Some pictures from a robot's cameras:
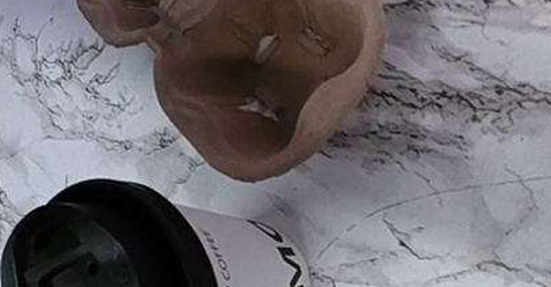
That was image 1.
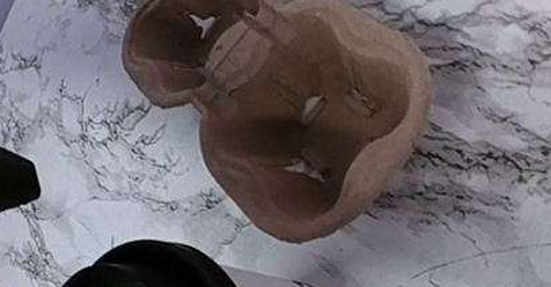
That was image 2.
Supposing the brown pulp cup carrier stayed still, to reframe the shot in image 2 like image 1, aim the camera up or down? Down
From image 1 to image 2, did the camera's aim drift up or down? Up
